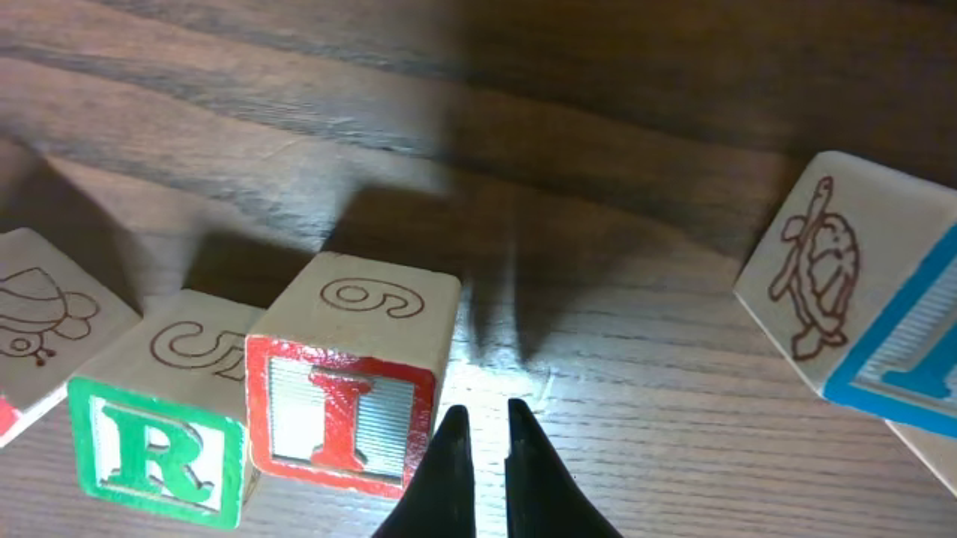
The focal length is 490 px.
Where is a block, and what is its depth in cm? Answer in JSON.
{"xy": [350, 336], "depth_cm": 7.8}
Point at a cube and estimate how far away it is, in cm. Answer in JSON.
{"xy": [157, 393], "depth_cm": 8.3}
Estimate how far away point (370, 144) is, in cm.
8.8
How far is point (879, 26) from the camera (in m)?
0.073
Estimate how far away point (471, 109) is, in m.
0.084
